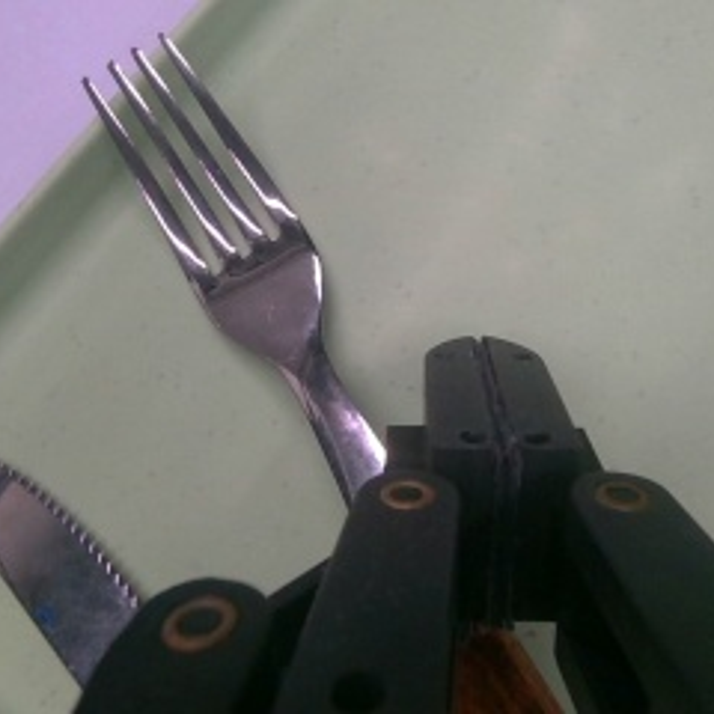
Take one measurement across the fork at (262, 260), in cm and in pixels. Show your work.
Real size ≈ 2.4 cm
Opposite edges: (200, 302), (304, 233)
Apparent size = √((304 - 200)² + (302 - 233)²) = 125 px
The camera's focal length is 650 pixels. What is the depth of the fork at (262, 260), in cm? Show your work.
Distance = focal length × real size / apparent size = 650 × 2.4 / 125 = 12.5 cm
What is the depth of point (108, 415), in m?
0.121
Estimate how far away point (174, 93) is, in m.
0.134
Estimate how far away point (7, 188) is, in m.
0.142
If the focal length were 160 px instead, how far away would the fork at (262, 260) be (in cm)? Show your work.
Distance = focal length × real size / apparent size = 160 × 2.4 / 125 = 3.1 cm
